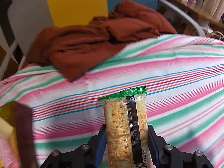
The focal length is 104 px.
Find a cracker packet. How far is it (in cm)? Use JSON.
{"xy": [125, 133], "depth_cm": 10.7}
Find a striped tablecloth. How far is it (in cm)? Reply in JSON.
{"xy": [186, 83], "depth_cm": 19.9}
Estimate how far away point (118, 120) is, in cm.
11.1
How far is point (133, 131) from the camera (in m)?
0.11
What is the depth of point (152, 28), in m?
0.21
